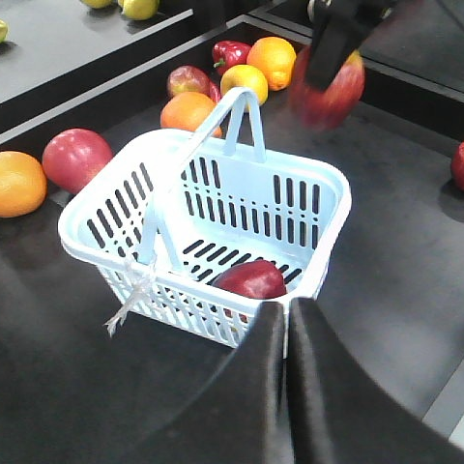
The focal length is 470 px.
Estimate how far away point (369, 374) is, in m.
0.52
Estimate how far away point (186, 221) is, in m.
0.66
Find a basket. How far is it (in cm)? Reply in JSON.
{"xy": [186, 205], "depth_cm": 64.6}
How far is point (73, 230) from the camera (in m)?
0.48
